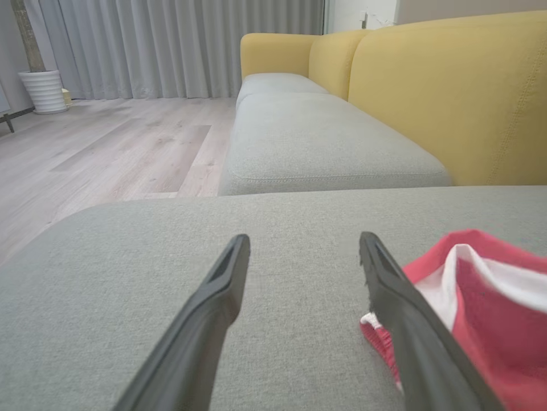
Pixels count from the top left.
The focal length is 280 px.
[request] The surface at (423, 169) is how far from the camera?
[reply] around 630 millimeters
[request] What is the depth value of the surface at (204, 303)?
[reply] around 75 millimeters
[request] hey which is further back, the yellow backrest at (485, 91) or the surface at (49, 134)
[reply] the surface at (49, 134)
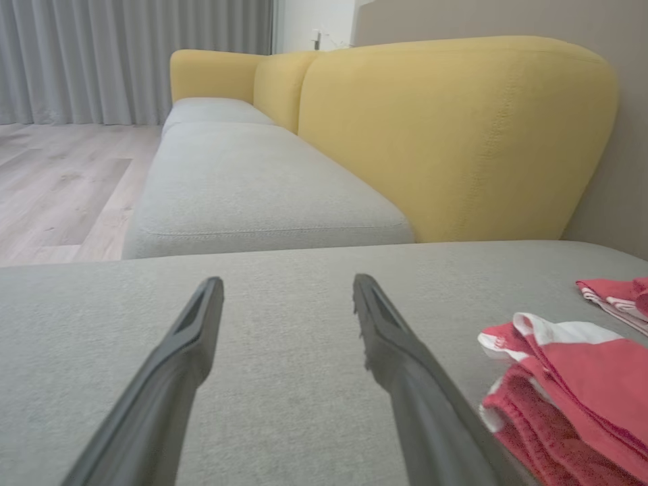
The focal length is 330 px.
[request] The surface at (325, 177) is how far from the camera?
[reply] around 799 millimeters
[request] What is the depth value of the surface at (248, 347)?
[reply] around 257 millimeters
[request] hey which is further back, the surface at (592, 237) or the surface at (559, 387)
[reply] the surface at (592, 237)
